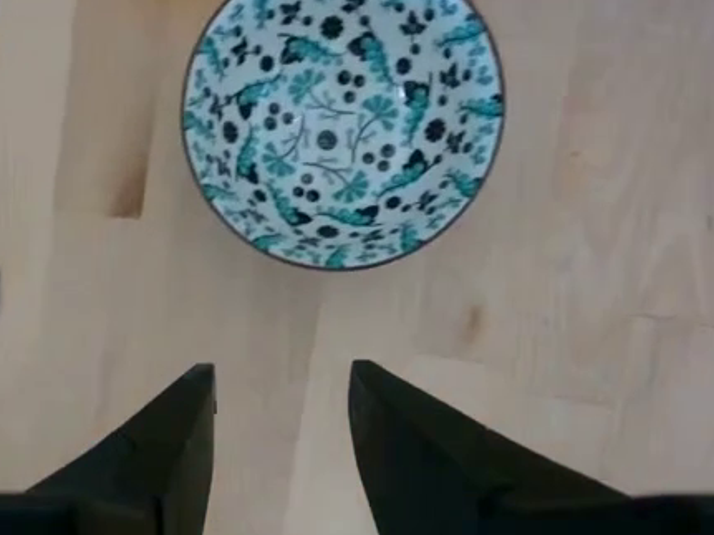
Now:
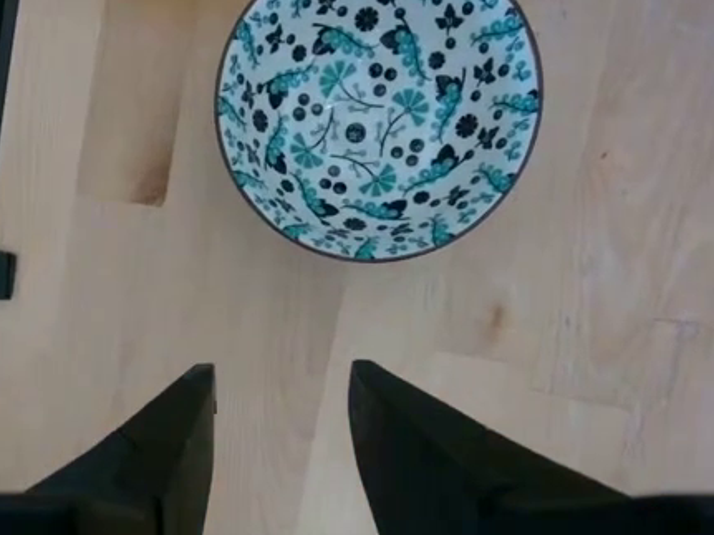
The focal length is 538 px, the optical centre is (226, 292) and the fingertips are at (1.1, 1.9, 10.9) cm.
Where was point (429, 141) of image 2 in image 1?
[400, 146]
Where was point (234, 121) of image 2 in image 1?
[202, 135]
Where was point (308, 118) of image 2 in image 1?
[280, 127]
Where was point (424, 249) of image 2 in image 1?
[394, 256]
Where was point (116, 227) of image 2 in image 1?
[94, 240]
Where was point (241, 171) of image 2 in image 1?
[209, 184]
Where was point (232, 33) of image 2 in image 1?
[196, 48]
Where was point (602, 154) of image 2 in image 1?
[572, 152]
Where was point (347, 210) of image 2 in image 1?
[321, 217]
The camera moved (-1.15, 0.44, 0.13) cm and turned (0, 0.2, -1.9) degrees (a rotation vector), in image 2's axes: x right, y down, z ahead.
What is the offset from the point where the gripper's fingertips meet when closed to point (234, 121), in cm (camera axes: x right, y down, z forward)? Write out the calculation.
Match in image 1: (202, 135)
Lens distortion: small
Corrected for the turn = (202, 135) rotated by (0, -0.2, 1.9) degrees = (205, 134)
Disparity in x = 205 - 234 = -29 px
Pixels from centre = 205 - 226 = -21 px
Depth = (focal length · move right - pixels from centre · move ahead) / disparity = (538 · (-1.15) - (-21) · 0.13) / (-29) = (-618.7 - (-2.73)) / (-29) = -615.97 / (-29) = 21.2 cm
Right of the camera = (x - centre x) · depth / focal length = (234 - 226) · 21.2 / 538 = 0.3 cm
Down from the camera = (y - centre y) · depth / focal length = (121 - 292) · 21.2 / 538 = -6.7 cm
From the fingertips = (right, down, depth) - fingertips = (0.3, -6.7, 21.2) - (1.1, 1.9, 10.9) = (-0.8, -8.6, 10.3) cm
Would closing now pinch that exact spot? no
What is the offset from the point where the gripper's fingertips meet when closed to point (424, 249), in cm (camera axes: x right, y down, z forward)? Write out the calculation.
Match in image 1: (394, 256)
Lens distortion: small
Corrected for the turn = (394, 256) rotated by (0, -0.2, 1.9) degrees = (393, 262)
Disparity in x = 393 - 424 = -31 px
Pixels from centre = 393 - 226 = 167 px
Depth = (focal length · move right - pixels from centre · move ahead) / disparity = (538 · (-1.15) - 167 · 0.13) / (-31) = (-618.7 - 21.71) / (-31) = -640.41 / (-31) = 20.7 cm
Right of the camera = (x - centre x) · depth / focal length = (424 - 226) · 20.7 / 538 = 7.6 cm
Down from the camera = (y - centre y) · depth / focal length = (249 - 292) · 20.7 / 538 = -1.7 cm
From the fingertips = (right, down, depth) - fingertips = (7.6, -1.7, 20.7) - (1.1, 1.9, 10.9) = (6.5, -3.6, 9.8) cm
Would closing now pinch that exact spot? no
